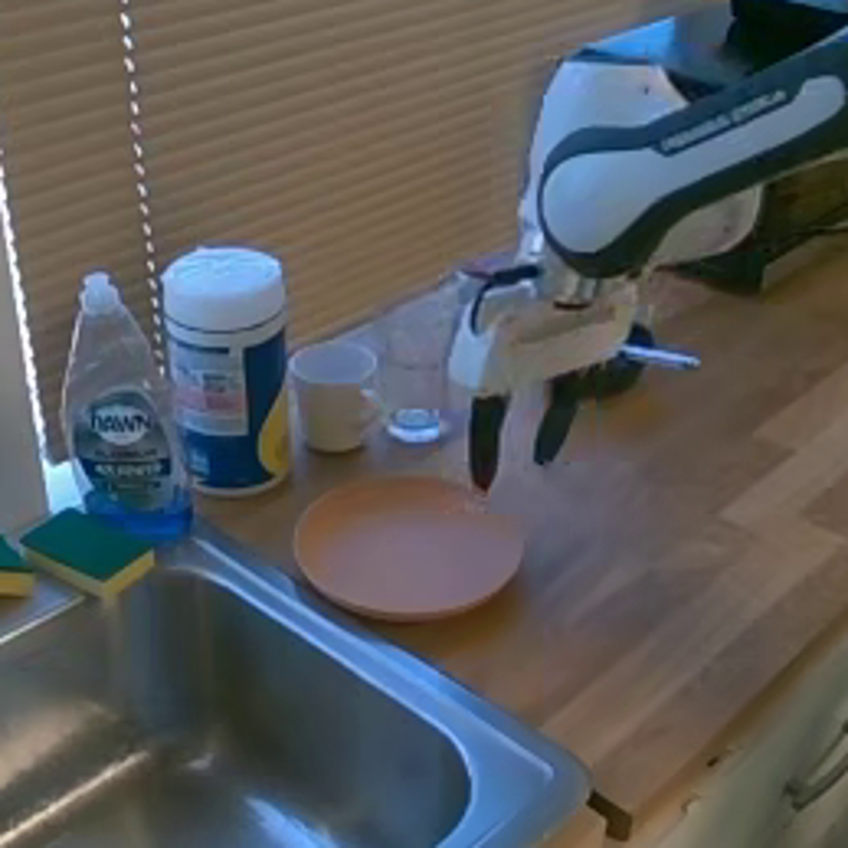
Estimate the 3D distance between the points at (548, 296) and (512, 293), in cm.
3.3
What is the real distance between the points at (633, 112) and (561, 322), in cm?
17.6
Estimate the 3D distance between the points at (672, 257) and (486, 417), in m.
0.218
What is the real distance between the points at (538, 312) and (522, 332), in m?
0.019
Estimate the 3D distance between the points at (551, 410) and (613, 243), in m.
0.291
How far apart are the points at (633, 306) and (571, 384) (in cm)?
8.2
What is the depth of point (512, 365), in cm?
100.0
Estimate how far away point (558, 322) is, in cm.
102.7
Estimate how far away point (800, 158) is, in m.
0.765
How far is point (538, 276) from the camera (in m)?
0.992
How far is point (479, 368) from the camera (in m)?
0.977
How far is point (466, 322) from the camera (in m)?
0.982
